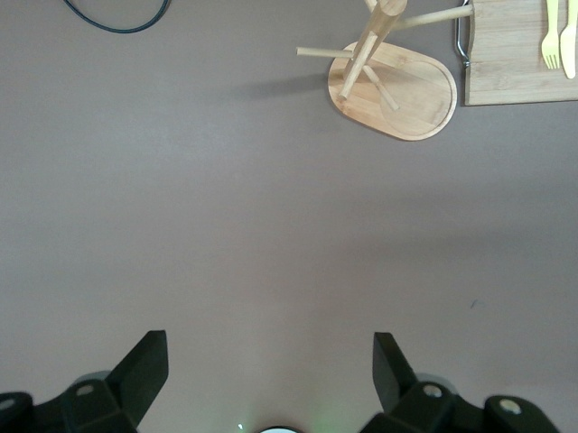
Q: Is the pale wooden stick seen at <370, 72> positioned less than 31 cm from the arm's fingertips?
A) No B) Yes
A: A
